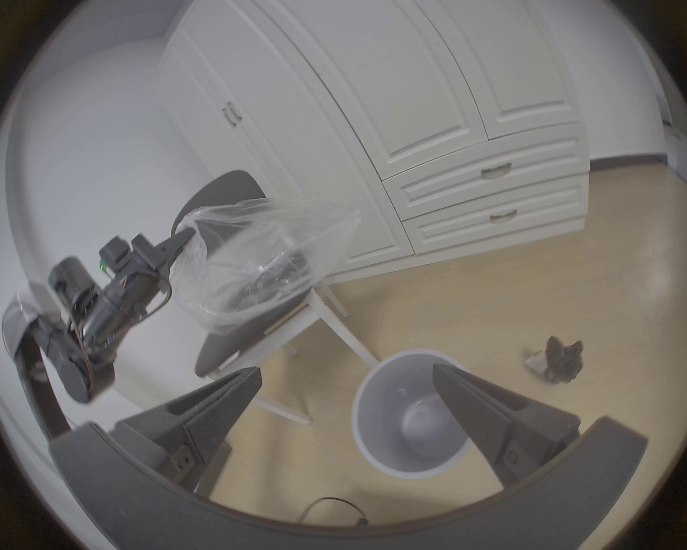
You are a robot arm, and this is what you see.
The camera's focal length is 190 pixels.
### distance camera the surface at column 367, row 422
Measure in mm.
312 millimeters

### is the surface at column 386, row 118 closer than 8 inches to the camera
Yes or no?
no

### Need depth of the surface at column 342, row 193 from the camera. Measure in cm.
74 centimeters

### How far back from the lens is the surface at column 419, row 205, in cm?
66 centimeters

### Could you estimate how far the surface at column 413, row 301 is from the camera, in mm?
744 millimeters

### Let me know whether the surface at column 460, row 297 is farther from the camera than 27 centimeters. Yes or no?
yes

